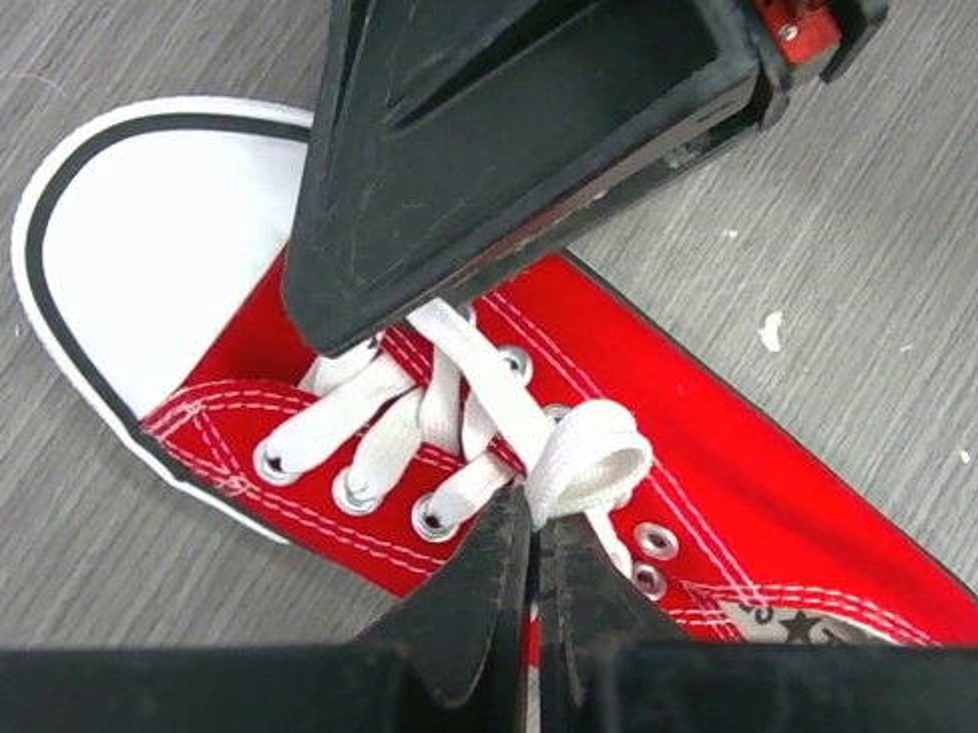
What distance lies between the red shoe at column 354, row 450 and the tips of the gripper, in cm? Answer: Distance is 3.9 centimetres.
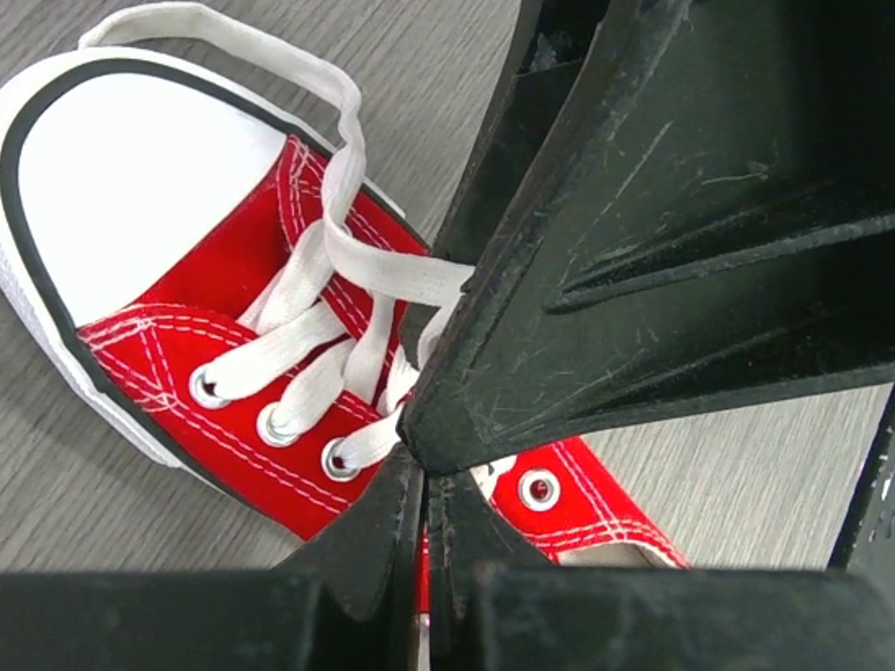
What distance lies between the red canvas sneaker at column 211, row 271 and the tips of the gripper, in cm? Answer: Distance is 6.1 centimetres.
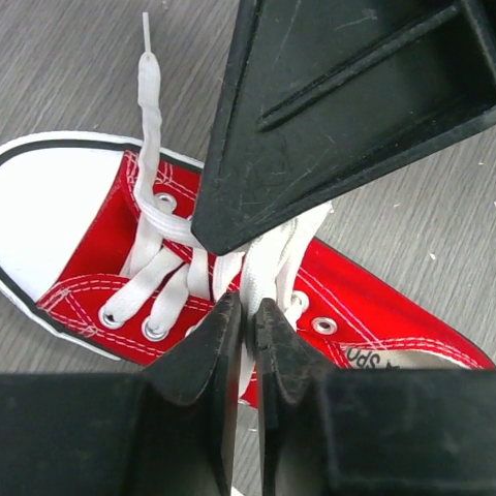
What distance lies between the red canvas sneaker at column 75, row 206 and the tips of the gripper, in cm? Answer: Distance is 7.3 centimetres.
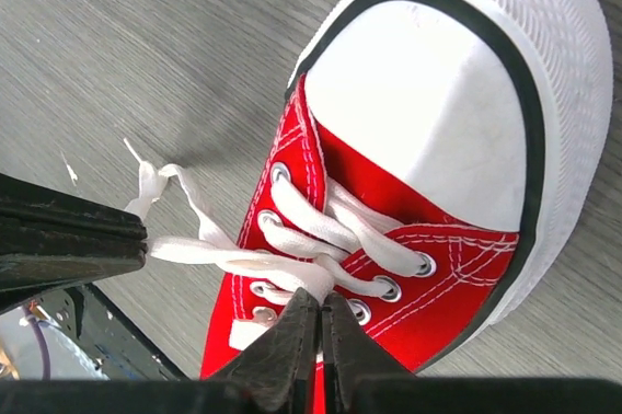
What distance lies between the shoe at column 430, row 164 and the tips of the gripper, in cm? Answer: Distance is 5.9 centimetres.
